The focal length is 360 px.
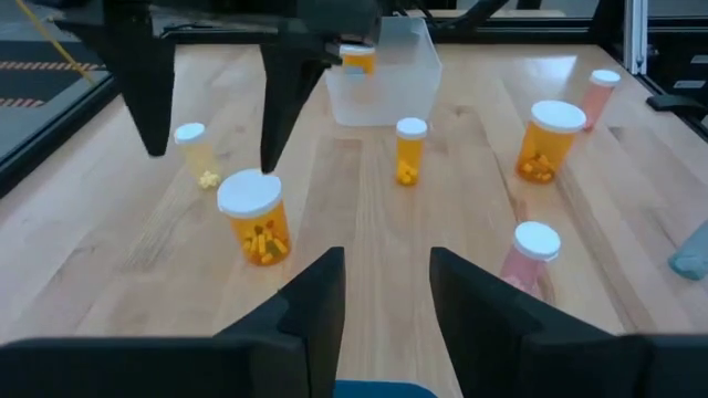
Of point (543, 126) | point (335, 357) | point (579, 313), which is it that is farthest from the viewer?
point (543, 126)

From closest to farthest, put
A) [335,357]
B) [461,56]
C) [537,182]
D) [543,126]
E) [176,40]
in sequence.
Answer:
[335,357] < [543,126] < [537,182] < [461,56] < [176,40]

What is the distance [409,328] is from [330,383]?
168 mm

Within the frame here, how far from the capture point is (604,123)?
16.15 inches

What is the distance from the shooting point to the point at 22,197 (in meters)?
0.344

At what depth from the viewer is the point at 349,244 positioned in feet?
0.967

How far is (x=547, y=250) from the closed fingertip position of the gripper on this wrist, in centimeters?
14.5

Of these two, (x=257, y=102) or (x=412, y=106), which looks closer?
(x=412, y=106)

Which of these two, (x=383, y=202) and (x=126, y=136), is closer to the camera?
(x=383, y=202)

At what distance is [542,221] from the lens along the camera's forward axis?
30.7 cm

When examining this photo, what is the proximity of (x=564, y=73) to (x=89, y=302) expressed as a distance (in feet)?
1.982

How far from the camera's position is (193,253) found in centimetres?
29.2

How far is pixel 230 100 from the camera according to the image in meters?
0.473

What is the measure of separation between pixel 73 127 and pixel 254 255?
1.067 ft

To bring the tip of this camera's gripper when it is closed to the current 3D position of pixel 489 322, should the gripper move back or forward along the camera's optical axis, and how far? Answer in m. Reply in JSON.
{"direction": "back", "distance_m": 0.040}

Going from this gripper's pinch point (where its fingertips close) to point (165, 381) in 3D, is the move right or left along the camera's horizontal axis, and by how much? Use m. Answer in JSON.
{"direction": "left", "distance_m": 0.030}

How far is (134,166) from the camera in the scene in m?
0.376

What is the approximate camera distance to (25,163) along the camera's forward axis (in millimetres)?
370

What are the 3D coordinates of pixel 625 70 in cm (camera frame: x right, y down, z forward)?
(38.2, -18.9, 50.4)

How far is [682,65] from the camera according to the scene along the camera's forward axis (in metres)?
0.583

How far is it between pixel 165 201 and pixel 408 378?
0.267m

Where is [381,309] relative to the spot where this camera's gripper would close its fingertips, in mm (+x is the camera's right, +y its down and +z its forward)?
(7, 56, 143)

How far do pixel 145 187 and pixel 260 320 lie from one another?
0.348 metres

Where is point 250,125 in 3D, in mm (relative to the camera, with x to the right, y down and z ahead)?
(-127, -93, 428)

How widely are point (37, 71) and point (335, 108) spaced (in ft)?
10.576

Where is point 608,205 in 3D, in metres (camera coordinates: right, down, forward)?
(0.226, 0.002, 0.318)

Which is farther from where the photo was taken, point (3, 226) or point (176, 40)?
point (176, 40)
